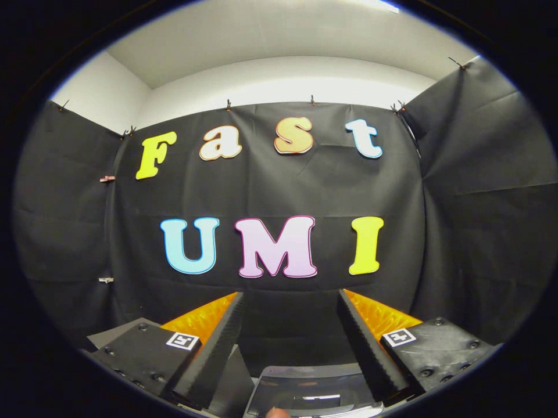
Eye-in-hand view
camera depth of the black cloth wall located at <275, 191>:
33 inches
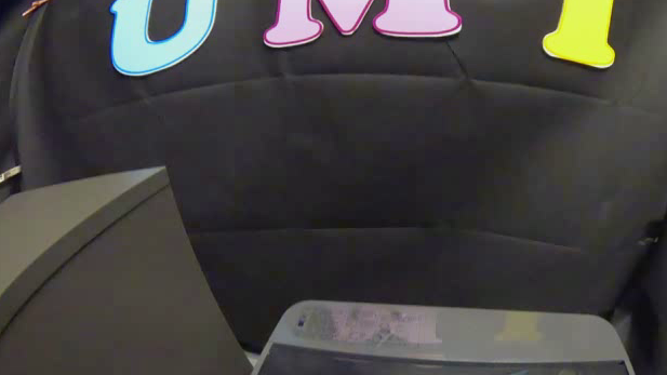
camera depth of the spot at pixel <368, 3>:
22 inches
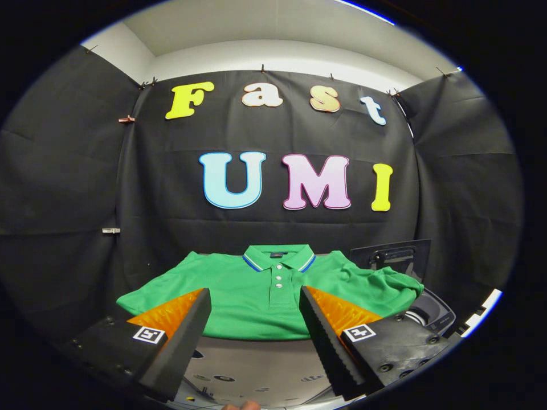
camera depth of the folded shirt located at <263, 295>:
10 inches
